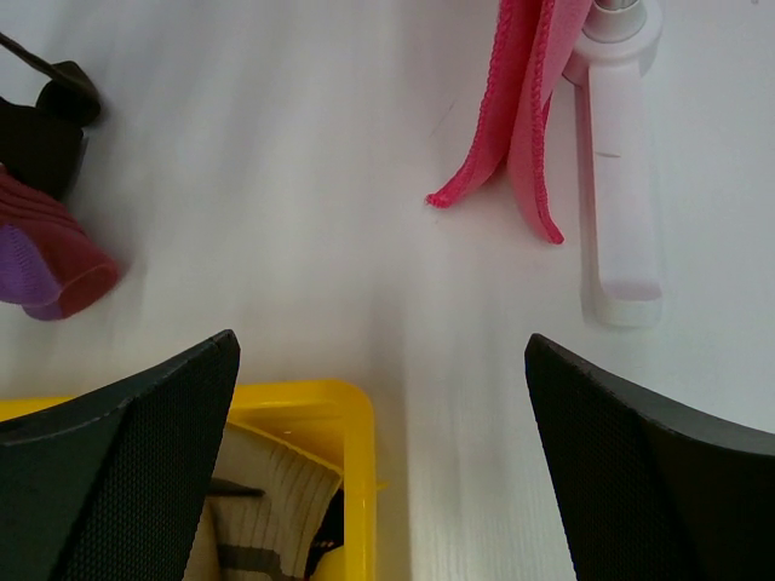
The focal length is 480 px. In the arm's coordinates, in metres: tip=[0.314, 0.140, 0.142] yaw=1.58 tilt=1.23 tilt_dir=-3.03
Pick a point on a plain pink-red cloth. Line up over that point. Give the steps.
Plain pink-red cloth: pixel (537, 30)
Where the gripper would land: (444, 397)
Error right in the image: about 0.057 m
Error up in the image: about 0.098 m
Image right, in the arm's axes = (cos(yaw), sin(yaw)) = (cos(1.58), sin(1.58)) = (-0.009, 1.000)
Image up, in the arm's axes = (-sin(yaw), cos(yaw)) = (-1.000, -0.009)
Move = error right * image right + error up * image up = 0.057 * (-0.009, 1.000) + 0.098 * (-1.000, -0.009) = (-0.099, 0.056) m
Goal = tip + move = (0.314, 0.140) + (-0.099, 0.056) = (0.215, 0.196) m
Distance to move = sqrt((-0.099)^2 + 0.056^2) = 0.114 m
Lined up to begin with (within 0.02 m)? 0.114 >= 0.02, so no
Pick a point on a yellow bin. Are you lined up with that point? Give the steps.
Yellow bin: pixel (323, 418)
Where the gripper would land: (444, 397)
Error right in the image: about -0.059 m
Error up in the image: about -0.012 m
Image right, in the arm's axes = (cos(yaw), sin(yaw)) = (cos(1.58), sin(1.58)) = (-0.009, 1.000)
Image up, in the arm's axes = (-sin(yaw), cos(yaw)) = (-1.000, -0.009)
Move = error right * image right + error up * image up = -0.059 * (-0.009, 1.000) + (-0.012) * (-1.000, -0.009) = (0.013, -0.059) m
Goal = tip + move = (0.314, 0.140) + (0.013, -0.059) = (0.327, 0.081) m
Distance to move = sqrt(0.013^2 + (-0.059)^2) = 0.060 m
Lined up (within 0.02 m)? 0.060 >= 0.02, so no
